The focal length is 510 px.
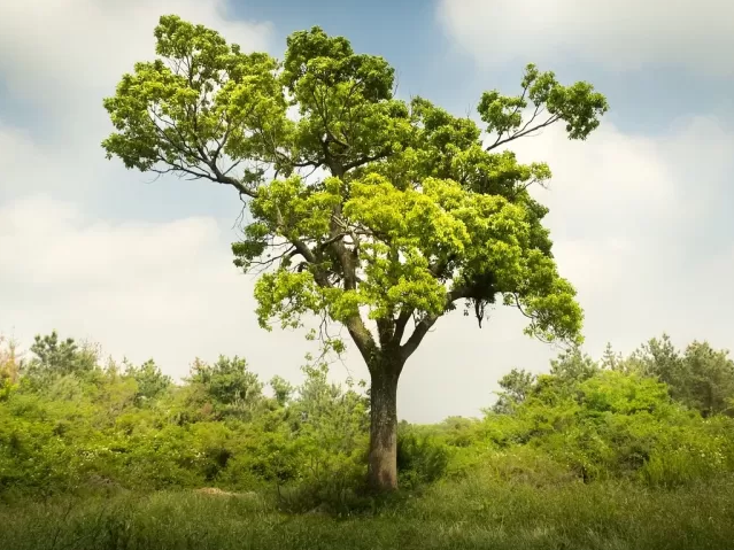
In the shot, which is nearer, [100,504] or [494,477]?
[100,504]

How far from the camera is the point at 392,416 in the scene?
14781 mm

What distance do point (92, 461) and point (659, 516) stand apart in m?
14.5

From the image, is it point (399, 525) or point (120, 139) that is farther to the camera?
point (120, 139)

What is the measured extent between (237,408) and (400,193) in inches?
919

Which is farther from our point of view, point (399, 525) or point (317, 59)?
point (317, 59)

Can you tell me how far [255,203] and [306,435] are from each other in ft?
30.9

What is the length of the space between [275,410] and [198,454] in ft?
51.2

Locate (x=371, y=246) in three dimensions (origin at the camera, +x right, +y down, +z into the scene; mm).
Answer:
(131, -771, 13429)

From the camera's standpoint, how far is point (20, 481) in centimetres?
1300

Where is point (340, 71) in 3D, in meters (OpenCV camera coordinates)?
(-0.81, -6.31, 15.65)

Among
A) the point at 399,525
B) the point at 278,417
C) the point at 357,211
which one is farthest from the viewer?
the point at 278,417

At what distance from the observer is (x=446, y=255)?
13.1 m

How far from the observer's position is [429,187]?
13.6 metres

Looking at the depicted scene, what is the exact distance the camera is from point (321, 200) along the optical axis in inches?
554

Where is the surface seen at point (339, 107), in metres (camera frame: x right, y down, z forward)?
(-0.86, -5.32, 16.00)

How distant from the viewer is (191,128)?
1636 cm

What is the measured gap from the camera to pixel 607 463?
49.3ft

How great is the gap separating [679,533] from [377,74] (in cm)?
1370

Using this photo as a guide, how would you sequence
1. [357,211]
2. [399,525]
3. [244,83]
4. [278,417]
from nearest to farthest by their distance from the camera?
1. [399,525]
2. [357,211]
3. [244,83]
4. [278,417]

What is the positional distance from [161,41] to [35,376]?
32101 mm

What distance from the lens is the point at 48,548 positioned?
627 cm

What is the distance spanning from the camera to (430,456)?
16.1 m
